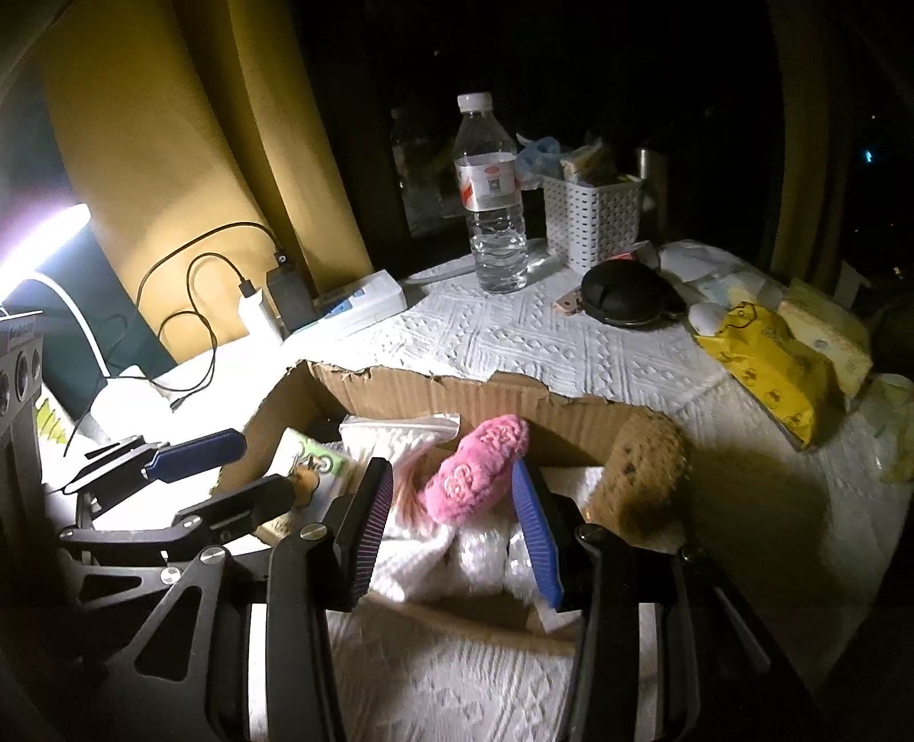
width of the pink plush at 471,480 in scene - 3 cm
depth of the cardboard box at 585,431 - 19 cm
